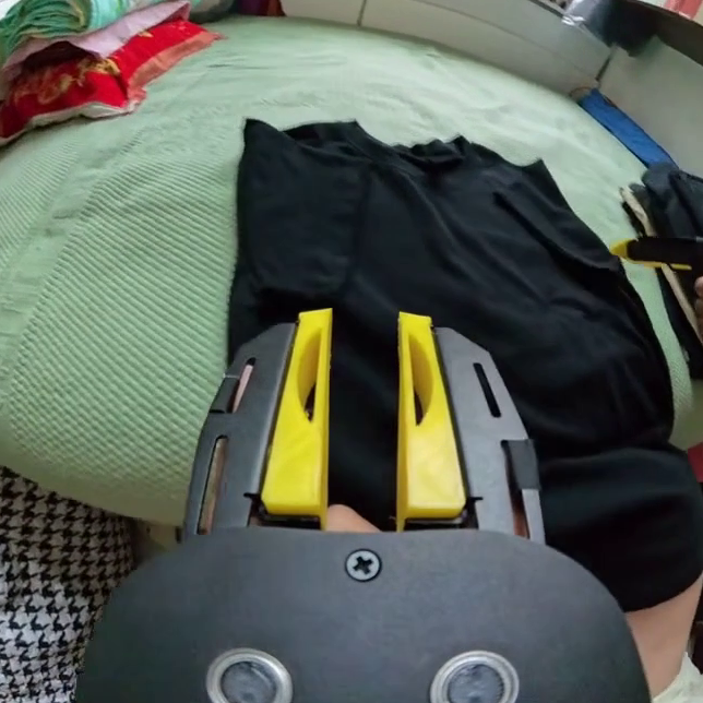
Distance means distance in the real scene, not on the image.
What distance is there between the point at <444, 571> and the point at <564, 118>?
47.8 inches

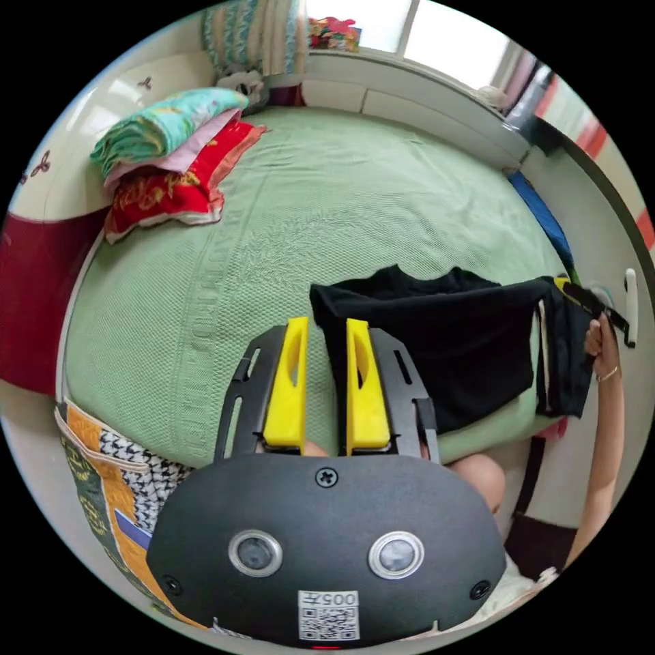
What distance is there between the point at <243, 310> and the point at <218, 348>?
2.9 inches

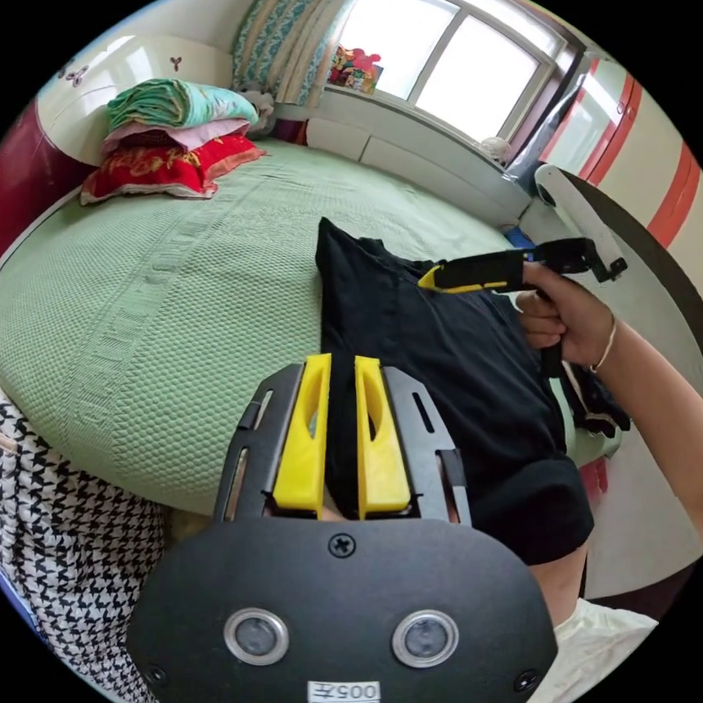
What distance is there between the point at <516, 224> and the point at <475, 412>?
77.1 inches

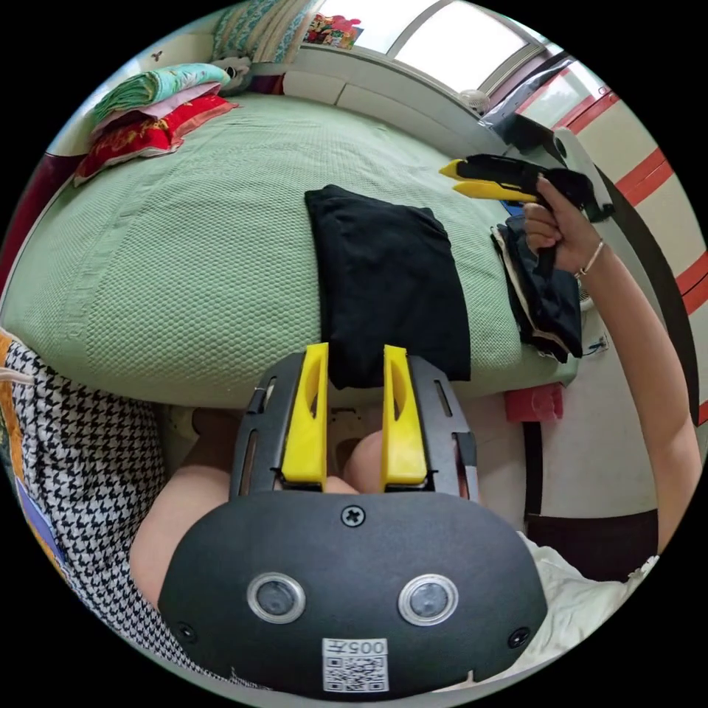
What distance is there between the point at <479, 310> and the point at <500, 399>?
39.1 inches

